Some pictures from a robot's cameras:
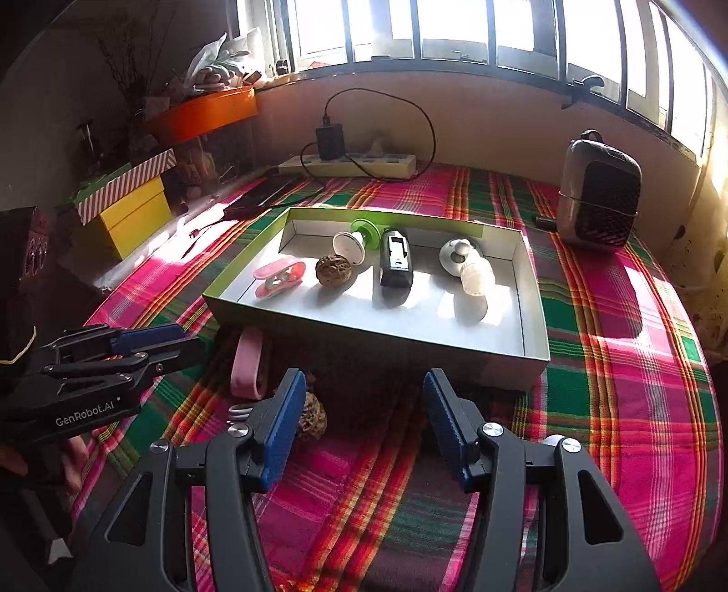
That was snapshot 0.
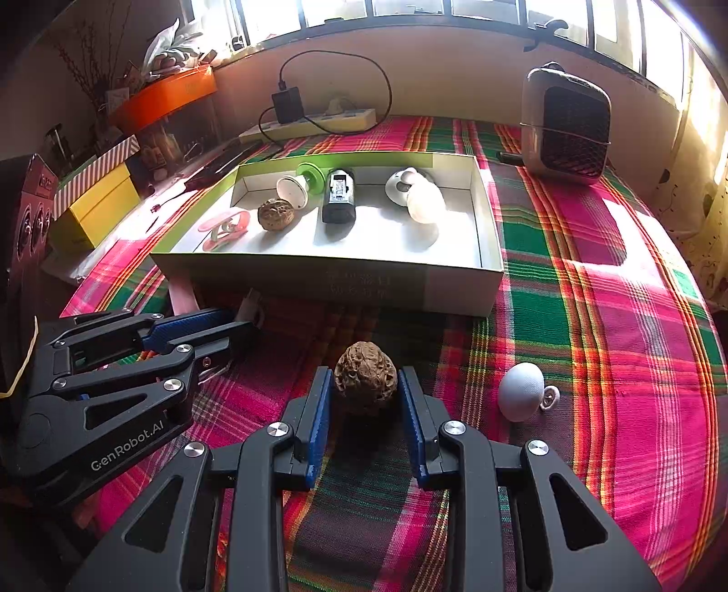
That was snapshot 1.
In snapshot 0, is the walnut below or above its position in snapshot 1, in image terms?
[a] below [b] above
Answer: b
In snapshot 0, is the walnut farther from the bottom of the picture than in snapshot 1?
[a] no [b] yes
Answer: b
